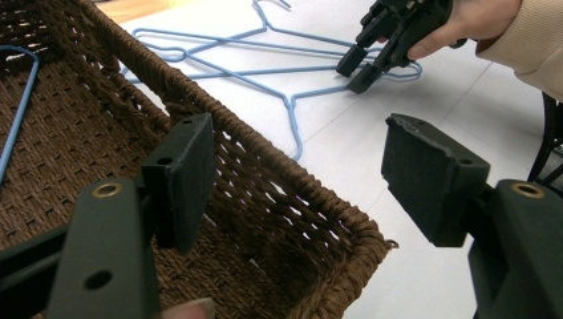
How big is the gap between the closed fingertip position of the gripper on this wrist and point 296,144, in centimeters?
19.3

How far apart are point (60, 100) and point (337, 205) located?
298 millimetres

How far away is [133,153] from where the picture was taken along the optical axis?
257 mm

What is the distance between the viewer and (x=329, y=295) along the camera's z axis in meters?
0.098

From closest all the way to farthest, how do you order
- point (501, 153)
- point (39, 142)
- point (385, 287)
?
point (385, 287)
point (39, 142)
point (501, 153)

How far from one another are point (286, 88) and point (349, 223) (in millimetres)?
261

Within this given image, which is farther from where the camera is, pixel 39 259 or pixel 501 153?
pixel 501 153

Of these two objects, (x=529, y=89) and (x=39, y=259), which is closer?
(x=39, y=259)

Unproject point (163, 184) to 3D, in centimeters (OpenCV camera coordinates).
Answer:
(-3.1, 0.6, 7.5)

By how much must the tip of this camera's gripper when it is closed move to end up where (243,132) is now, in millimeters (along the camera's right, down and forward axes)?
(-24, -9, 37)

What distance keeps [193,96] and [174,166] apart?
0.095 meters

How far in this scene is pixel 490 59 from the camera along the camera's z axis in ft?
1.083

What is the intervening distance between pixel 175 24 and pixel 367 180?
1.083 ft

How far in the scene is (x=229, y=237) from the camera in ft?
0.736

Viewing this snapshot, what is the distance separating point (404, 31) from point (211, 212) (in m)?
0.263

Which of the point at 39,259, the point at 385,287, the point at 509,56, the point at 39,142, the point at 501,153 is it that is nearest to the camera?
the point at 39,259

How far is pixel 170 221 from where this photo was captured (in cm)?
8.0

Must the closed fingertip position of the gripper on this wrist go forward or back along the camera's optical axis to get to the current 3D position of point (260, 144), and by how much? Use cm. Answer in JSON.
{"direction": "forward", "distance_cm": 3.2}

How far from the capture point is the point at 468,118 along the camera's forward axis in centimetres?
37.2

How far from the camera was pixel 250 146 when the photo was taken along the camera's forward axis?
14.4 cm

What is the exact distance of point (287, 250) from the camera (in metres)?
0.168

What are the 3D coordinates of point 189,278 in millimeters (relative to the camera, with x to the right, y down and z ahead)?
(-65, 84, 202)

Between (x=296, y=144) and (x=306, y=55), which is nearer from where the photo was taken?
(x=296, y=144)

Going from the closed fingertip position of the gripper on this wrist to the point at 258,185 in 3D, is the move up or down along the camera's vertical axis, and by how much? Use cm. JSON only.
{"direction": "down", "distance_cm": 1.9}

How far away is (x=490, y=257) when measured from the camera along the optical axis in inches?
2.81

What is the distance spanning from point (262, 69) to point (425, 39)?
0.186m

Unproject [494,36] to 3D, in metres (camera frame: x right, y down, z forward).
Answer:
(0.232, -0.134, 0.311)
